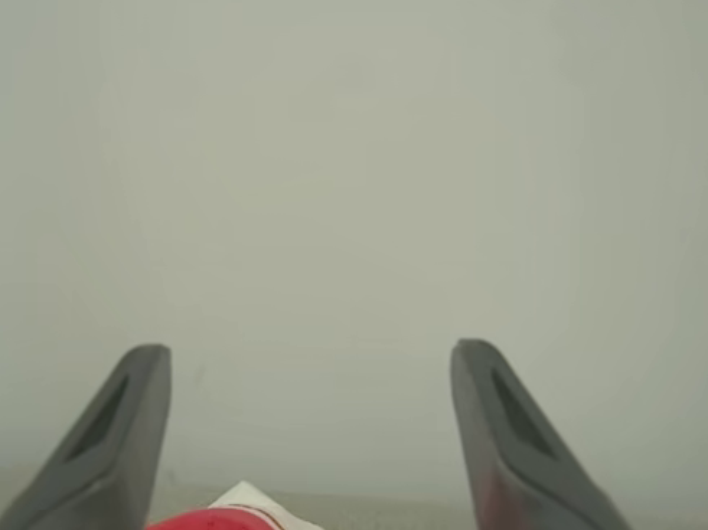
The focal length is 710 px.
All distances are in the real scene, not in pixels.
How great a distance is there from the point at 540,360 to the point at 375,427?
132 millimetres

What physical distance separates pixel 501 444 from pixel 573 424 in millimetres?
457

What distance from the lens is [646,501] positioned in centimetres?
51.5

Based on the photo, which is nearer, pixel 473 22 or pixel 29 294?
pixel 473 22

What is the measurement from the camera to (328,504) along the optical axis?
1.294 ft

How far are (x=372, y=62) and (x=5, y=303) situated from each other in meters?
0.333

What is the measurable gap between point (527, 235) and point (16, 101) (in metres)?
0.370

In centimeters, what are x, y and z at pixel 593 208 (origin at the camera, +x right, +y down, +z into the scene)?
(15.9, -3.7, 47.8)

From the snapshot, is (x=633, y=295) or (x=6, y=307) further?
(x=6, y=307)

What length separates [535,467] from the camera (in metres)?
0.083

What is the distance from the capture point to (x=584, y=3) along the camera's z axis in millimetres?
453

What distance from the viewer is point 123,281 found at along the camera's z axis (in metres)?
0.527

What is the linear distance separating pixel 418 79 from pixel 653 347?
245mm

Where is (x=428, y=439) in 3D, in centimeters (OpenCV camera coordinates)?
(5.8, 13.4, 52.6)

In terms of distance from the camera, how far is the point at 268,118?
1.606ft

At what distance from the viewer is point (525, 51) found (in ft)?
1.517

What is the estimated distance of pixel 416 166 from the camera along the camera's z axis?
0.485m

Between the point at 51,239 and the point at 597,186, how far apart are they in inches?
15.42

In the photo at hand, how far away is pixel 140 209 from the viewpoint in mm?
514

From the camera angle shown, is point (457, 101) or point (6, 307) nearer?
point (457, 101)

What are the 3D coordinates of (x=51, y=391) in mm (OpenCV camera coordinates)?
(-244, 102, 554)
